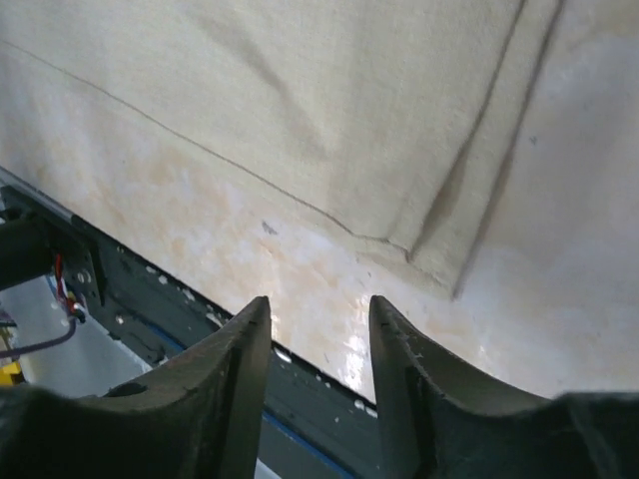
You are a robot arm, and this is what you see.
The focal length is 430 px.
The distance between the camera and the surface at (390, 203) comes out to 18 centimetres.
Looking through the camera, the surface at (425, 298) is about 19 centimetres away.
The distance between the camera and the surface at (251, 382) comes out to 10 centimetres.
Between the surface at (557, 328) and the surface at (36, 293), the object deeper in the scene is the surface at (36, 293).
